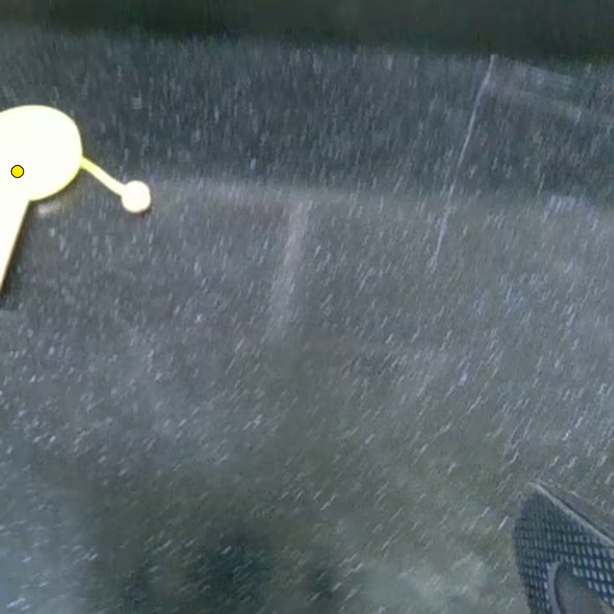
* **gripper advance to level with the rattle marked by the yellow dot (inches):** 6.3
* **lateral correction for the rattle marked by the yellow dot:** left
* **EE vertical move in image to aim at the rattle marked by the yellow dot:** up
